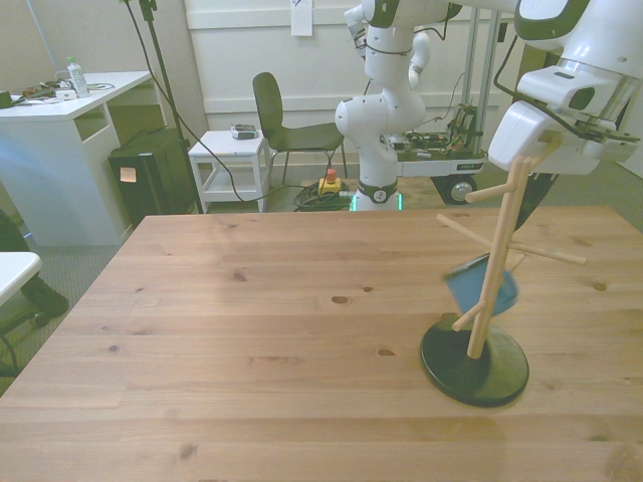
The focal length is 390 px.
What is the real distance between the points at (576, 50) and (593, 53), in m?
0.021
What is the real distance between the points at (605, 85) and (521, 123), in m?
0.088
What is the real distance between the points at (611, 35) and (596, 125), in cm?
9.8
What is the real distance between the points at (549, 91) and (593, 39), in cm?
7.6
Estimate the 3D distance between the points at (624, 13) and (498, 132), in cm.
15.5
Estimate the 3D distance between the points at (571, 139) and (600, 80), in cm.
7.6
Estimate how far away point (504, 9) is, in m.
0.631
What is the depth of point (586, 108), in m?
0.426
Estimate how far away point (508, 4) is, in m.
0.622
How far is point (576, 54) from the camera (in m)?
0.434
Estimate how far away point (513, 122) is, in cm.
44.3
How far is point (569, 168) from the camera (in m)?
0.511
